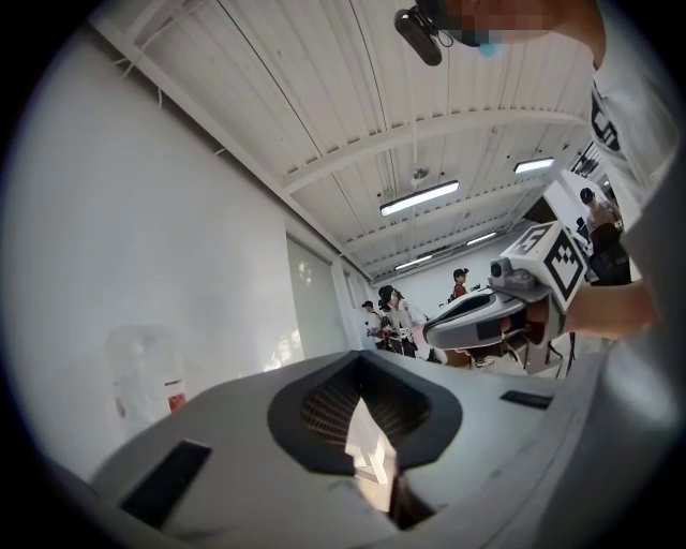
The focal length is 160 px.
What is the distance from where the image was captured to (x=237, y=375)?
67.8cm

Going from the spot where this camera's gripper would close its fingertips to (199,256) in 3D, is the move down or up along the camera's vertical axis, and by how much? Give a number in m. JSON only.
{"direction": "up", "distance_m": 0.128}

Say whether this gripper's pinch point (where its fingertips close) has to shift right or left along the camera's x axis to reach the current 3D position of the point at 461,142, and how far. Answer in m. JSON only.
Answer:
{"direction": "right", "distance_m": 1.397}

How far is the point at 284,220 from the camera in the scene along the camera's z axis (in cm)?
182.2

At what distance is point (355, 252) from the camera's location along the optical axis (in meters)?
3.640

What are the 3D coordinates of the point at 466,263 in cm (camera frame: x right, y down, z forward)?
(329.9, -19.4, 405.1)

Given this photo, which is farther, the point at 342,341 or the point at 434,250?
the point at 434,250

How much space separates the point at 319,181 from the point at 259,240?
3.393 feet

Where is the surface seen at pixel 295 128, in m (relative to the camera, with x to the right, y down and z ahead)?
(-0.489, -1.251, 1.114)

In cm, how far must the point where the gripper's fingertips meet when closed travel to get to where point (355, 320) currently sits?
304.4

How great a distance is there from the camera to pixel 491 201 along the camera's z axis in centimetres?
250.8

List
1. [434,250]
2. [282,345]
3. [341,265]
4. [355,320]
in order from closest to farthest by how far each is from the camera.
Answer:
[282,345]
[355,320]
[341,265]
[434,250]

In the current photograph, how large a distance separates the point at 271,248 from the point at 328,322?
1.366 m

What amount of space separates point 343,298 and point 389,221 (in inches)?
67.48

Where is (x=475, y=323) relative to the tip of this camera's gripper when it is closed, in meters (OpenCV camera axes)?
(0.095, -0.009, 0.001)

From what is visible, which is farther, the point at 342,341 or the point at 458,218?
the point at 458,218

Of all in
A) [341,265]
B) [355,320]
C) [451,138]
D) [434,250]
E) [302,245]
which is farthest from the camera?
[434,250]

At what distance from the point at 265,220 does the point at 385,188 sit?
64.58 inches

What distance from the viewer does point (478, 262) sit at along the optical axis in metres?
3.914

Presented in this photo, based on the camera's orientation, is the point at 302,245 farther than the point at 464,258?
No

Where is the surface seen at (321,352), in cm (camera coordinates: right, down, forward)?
(-35.3, 97.4, 177.9)

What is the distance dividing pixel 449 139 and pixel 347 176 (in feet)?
4.458

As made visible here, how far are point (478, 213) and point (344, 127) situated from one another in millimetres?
3599

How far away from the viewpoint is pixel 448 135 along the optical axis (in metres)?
1.413

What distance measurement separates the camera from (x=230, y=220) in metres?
1.022

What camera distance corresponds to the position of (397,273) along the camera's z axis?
456.5 centimetres

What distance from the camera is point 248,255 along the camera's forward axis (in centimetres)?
109.9
